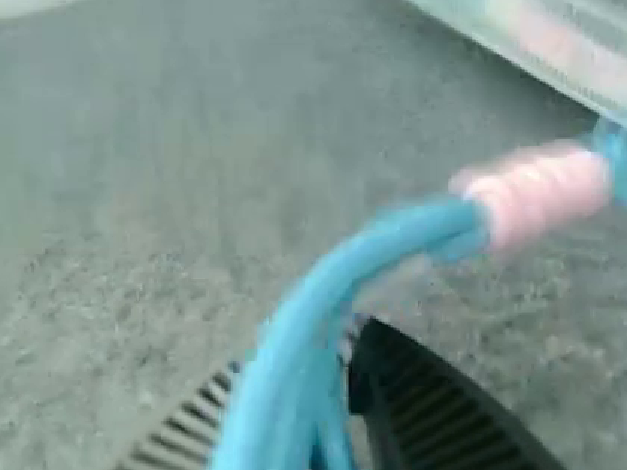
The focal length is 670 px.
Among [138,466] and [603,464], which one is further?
[603,464]

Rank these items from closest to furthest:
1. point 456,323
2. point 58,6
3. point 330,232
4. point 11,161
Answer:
point 456,323
point 330,232
point 11,161
point 58,6

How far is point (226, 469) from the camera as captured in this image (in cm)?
8.7

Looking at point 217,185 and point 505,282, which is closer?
point 505,282

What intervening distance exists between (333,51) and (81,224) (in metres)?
0.148

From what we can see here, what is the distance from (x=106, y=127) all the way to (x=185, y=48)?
0.065 metres

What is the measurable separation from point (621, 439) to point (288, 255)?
0.437 ft

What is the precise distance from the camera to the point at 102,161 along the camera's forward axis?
12.39 inches

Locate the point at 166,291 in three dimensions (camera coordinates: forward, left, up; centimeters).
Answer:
(26.4, 5.6, -2.1)

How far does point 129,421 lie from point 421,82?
0.193 meters

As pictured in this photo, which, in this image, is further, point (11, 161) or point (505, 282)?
point (11, 161)

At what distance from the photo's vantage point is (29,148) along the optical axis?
328 mm

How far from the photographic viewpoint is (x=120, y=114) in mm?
335

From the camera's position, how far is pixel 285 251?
267 millimetres

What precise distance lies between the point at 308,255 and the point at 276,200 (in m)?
0.033

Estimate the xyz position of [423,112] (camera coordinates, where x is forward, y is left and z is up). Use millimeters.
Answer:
(302, -50, 56)

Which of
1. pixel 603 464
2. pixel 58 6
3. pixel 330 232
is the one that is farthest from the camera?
pixel 58 6

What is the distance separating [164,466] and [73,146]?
10.37 inches

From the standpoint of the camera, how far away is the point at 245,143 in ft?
1.011

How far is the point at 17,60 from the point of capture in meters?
0.376

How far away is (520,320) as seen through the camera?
230mm

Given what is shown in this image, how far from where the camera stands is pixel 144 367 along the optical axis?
0.245m

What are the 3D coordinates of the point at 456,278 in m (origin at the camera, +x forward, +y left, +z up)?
(0.245, -0.052, -0.016)
